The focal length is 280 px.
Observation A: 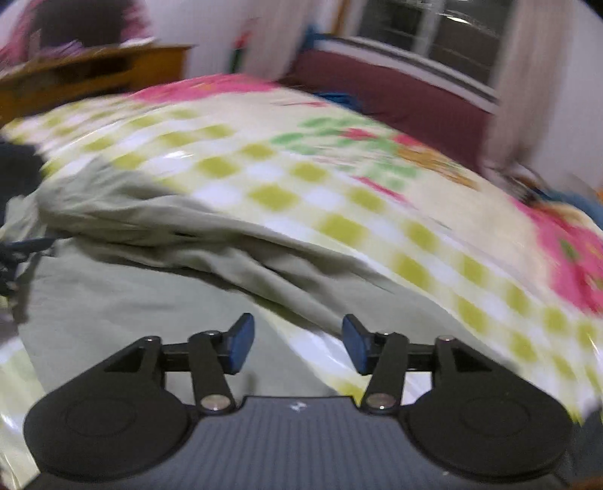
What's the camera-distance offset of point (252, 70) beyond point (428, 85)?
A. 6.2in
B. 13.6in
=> B
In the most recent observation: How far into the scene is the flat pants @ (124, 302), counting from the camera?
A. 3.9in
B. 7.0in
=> B
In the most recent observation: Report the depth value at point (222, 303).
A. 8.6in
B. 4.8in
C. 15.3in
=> A
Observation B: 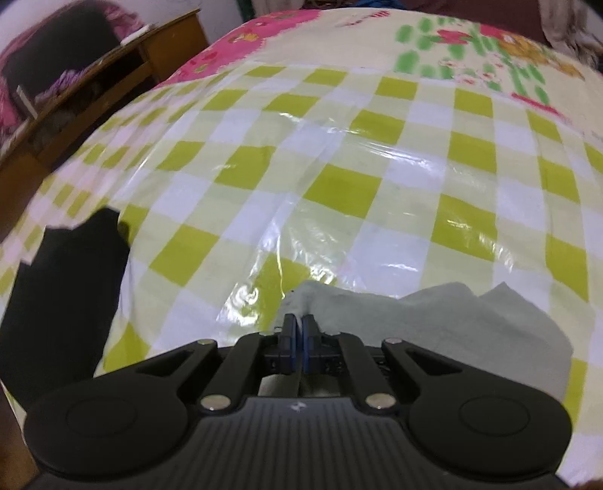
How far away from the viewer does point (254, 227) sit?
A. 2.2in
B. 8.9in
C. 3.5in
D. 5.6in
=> B
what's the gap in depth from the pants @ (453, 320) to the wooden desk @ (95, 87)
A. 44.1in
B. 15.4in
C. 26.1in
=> C
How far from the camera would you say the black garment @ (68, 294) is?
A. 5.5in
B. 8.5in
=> B
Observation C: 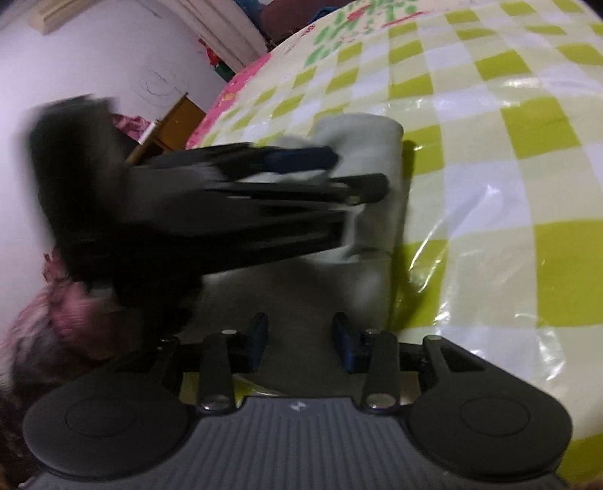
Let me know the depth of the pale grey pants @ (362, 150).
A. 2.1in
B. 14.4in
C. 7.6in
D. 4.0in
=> C
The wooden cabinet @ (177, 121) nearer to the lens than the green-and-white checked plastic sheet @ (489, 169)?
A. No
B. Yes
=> A
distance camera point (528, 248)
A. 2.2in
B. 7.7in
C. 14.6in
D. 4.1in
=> D
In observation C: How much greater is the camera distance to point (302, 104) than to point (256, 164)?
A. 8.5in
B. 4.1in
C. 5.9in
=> A
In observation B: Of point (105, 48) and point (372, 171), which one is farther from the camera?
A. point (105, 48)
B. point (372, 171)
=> A
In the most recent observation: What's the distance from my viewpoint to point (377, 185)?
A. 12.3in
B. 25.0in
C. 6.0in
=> C
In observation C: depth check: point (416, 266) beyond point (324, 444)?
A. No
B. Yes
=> B
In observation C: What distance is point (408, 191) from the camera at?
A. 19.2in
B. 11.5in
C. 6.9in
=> C
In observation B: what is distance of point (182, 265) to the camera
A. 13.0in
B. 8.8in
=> B
